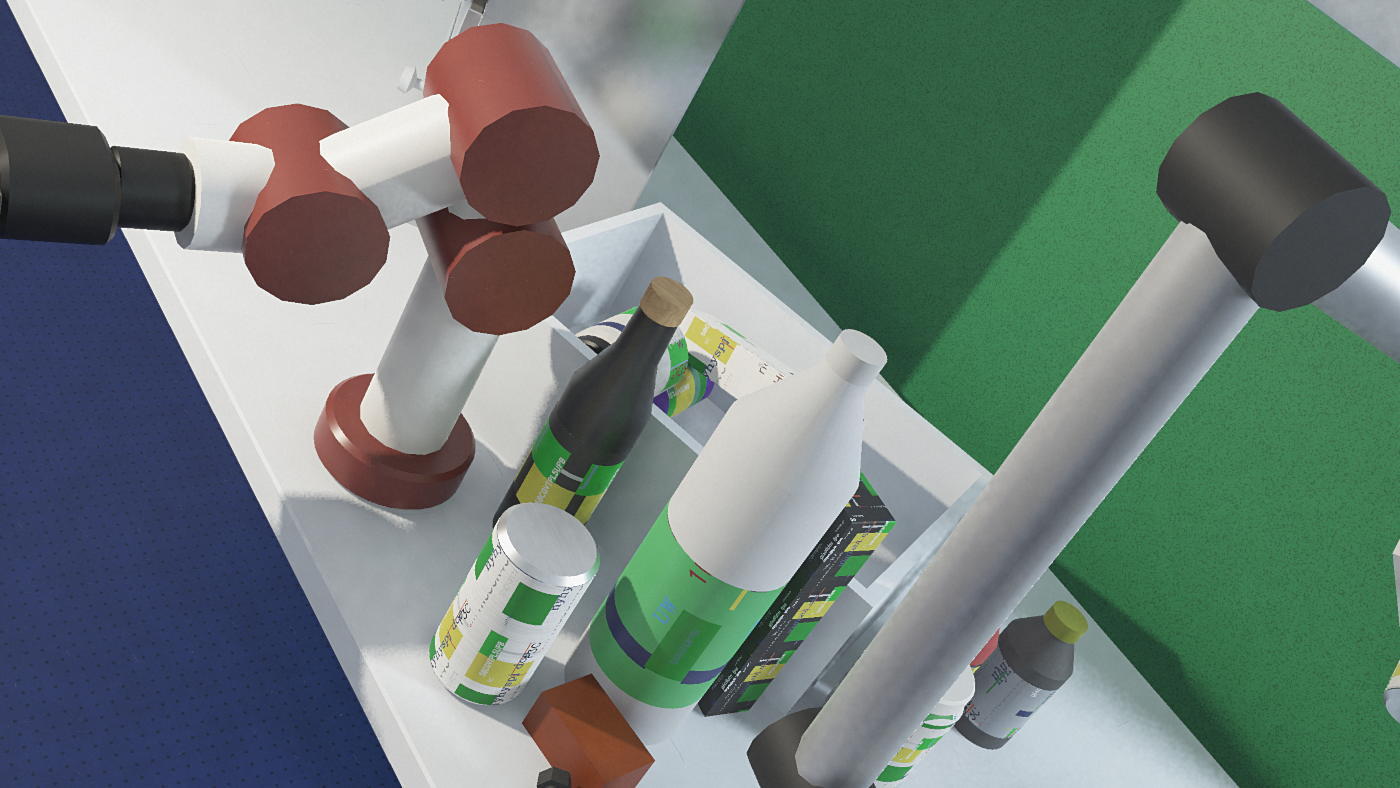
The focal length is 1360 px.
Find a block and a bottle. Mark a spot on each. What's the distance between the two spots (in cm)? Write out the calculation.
Block: pixel (587, 736), depth ~ 82.6 cm
Bottle: pixel (601, 411), depth ~ 88.9 cm
Offset in the image plane ~ 19.6 cm
Depth offset = 88.9 - 82.6 = 6.3 cm
Distance = sqrt(offset in the image plane**2 + depth offset**2) = sqrt(19.6**2 + 6.3**2) = 20.6 cm
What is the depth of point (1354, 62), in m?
1.149
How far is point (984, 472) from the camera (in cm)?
111.9
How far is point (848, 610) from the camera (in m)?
0.919
